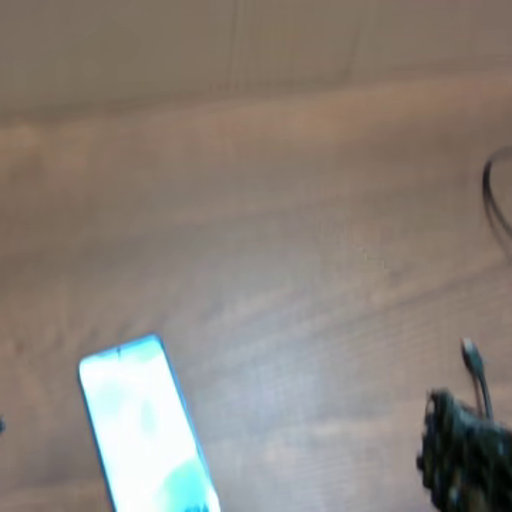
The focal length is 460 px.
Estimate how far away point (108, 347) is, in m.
0.408
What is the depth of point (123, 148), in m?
0.506
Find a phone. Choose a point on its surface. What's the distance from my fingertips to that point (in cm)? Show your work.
Where the fingertips would meet: at (205, 420), depth ~ 9.5 cm
Phone: at (154, 462), depth ~ 36.0 cm
Ahead = object depth - fingertip depth = 36.0 - 9.5 = 26.5 cm
Right of the fingertips ~ -4.3 cm
Down from the fingertips ~ 12.7 cm
Total distance = sqrt(ahead**2 + right**2 + down**2) = sqrt(26.5**2 + (-4.3)**2 + 12.7**2) = 29.7 cm
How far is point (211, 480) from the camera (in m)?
0.365
